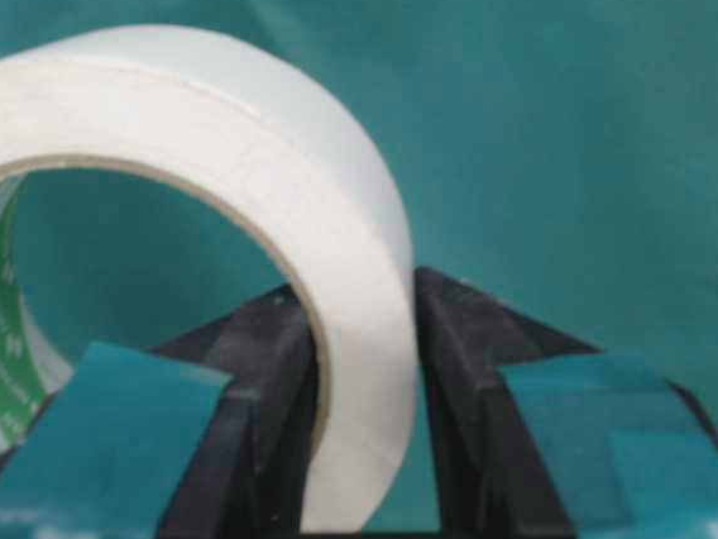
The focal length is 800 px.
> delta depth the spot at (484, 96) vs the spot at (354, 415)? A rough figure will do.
about 0.14 m
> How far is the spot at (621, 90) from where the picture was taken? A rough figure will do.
about 0.28 m
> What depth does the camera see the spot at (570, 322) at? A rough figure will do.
about 0.30 m
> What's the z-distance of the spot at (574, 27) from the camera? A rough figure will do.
about 0.27 m
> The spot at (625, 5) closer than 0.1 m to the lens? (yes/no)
no
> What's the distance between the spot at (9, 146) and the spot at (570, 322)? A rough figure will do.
about 0.23 m
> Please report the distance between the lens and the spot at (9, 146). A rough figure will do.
about 0.11 m
